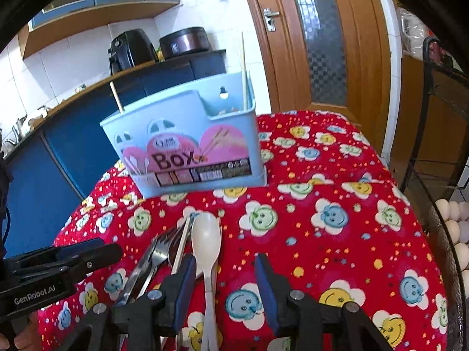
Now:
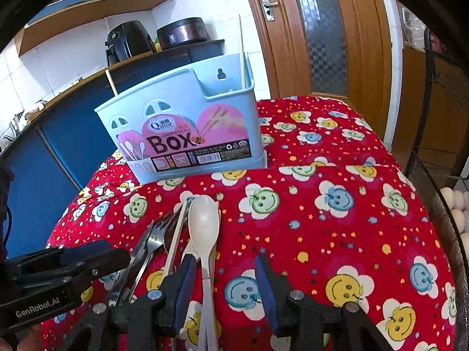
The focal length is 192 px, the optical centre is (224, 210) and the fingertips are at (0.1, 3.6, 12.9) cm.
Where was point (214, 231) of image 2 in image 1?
[216, 247]
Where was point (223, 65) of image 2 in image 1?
[226, 83]
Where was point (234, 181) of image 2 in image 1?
[234, 199]
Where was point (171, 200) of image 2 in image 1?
[174, 215]
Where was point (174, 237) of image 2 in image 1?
[178, 252]
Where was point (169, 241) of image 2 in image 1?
[173, 255]
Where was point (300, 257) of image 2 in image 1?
[296, 272]
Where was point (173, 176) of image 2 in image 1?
[176, 191]
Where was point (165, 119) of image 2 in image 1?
[169, 138]
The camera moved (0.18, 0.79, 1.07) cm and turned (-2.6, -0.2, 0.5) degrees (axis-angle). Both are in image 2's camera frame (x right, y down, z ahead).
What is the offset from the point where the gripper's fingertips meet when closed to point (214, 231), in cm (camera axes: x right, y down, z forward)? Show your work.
In image 1: (216, 247)
Lens distortion: small
Corrected for the turn = (216, 247) rotated by (2.6, 0.2, -0.5) degrees = (217, 238)
Disparity in y = 238 − 231 = 7 px, too small to triangulate
Depth ≈ 15.9 cm
Right of the camera = (x − centre x) × depth ÷ focal length = (214 − 224) × 15.9 ÷ 192 = -0.8 cm
Down from the camera = (y − centre y) × depth ÷ focal length = (231 − 210) × 15.9 ÷ 192 = 1.7 cm
From the fingertips = (right, down, depth) − fingertips = (-0.8, 1.7, 15.9) − (0.1, 3.6, 12.9) = (-0.9, -1.9, 3.0) cm
Is that point where the fingertips would close? no
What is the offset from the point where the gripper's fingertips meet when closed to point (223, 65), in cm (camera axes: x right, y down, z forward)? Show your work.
In image 1: (226, 83)
Lens distortion: too large to triangulate
Depth ≈ 17.3 cm
Right of the camera ≈ -0.1 cm
Down from the camera ≈ -16.7 cm
From the fingertips = (right, down, depth) − fingertips = (-0.1, -16.7, 17.3) − (0.1, 3.6, 12.9) = (-0.2, -20.3, 4.4) cm
Is that point where the fingertips would close? no
